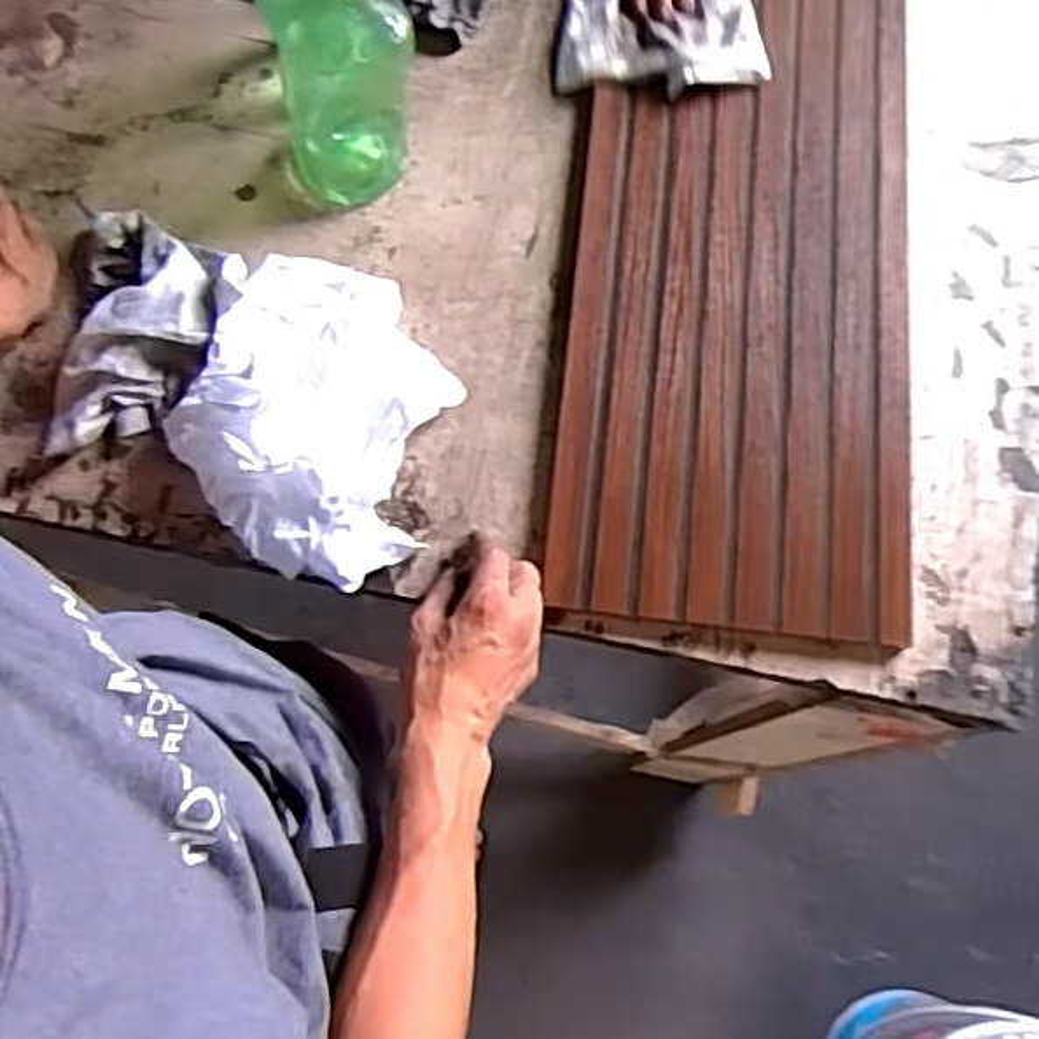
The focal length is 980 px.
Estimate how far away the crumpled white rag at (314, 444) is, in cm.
66.4
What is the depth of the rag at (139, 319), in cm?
68.4
